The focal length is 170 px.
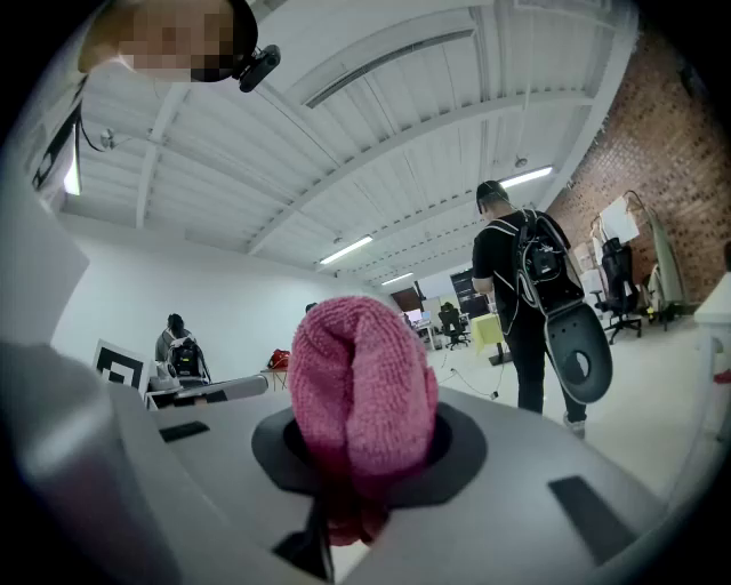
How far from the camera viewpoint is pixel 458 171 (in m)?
2.190

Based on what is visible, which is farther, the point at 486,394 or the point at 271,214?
the point at 271,214

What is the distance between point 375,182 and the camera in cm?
218.6

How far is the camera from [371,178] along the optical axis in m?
2.116

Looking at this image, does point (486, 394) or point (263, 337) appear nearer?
point (486, 394)

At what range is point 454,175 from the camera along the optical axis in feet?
7.407

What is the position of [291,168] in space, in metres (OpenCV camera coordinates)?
(-0.921, -1.455, 1.649)

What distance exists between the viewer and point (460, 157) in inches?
74.76

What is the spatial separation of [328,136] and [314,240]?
2051 mm

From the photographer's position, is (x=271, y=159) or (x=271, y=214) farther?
(x=271, y=214)

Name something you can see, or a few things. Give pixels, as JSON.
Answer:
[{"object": "rolled pink cloth", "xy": [362, 383]}]

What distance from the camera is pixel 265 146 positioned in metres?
1.276

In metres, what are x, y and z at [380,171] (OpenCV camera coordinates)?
(0.135, -1.619, 2.021)

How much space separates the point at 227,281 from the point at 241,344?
1.019m

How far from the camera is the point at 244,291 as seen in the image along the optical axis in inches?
98.80

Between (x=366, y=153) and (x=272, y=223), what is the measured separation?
172.1cm

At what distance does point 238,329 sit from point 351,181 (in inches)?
106.96

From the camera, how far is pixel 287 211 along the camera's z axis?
7.275 ft
